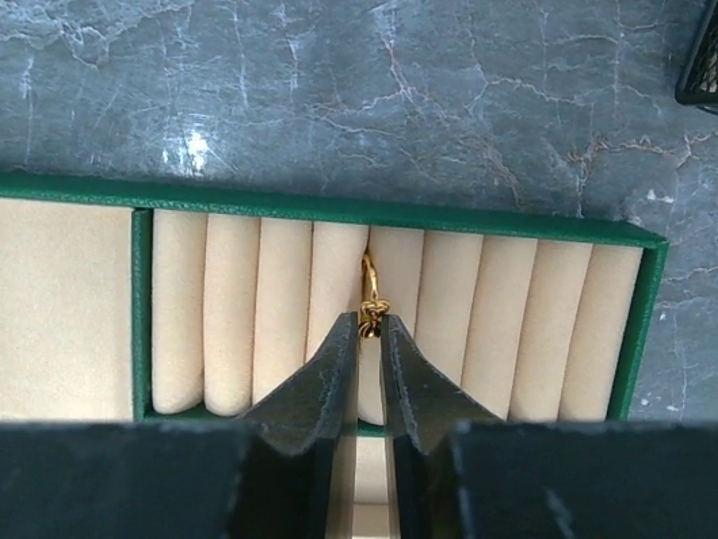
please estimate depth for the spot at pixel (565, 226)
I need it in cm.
15.5 cm.
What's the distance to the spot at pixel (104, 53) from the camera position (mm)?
152 mm.
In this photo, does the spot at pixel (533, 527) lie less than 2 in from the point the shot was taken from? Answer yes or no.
Yes.
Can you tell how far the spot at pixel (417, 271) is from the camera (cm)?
15.5 cm.
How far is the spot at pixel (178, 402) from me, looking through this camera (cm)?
16.2 cm.
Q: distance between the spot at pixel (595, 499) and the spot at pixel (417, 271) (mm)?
125 mm.
